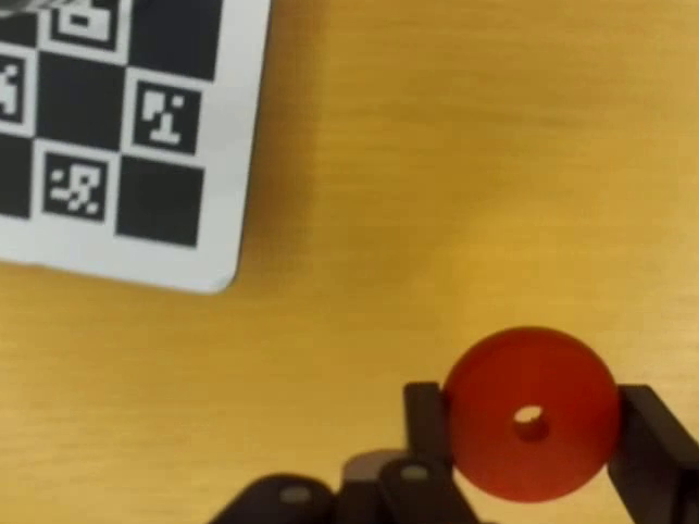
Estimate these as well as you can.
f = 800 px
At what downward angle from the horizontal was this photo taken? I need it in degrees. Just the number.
72

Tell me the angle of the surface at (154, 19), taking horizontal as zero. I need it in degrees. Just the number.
4

